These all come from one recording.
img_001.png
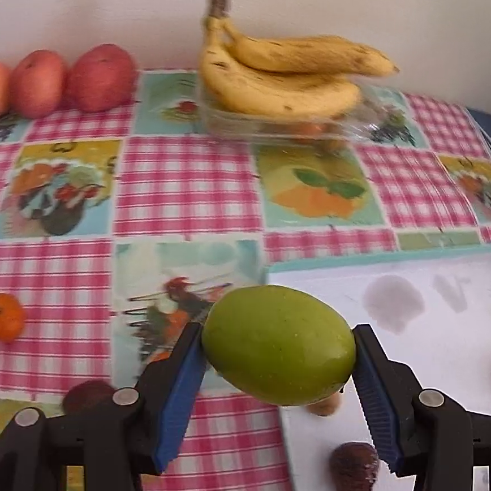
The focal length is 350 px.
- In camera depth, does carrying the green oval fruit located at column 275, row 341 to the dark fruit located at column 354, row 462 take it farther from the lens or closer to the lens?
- Farther.
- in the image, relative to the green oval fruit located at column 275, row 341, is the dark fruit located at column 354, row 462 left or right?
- Right.
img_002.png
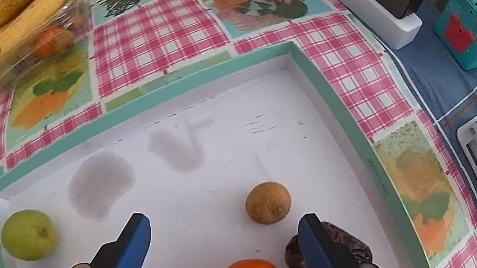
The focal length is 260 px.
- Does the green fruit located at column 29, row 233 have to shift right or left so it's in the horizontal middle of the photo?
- Right.
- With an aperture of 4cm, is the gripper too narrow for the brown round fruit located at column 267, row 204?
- No.
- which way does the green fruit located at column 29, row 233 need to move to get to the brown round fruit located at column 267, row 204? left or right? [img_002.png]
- Right.
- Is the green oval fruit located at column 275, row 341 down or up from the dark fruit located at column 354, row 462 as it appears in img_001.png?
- Up.
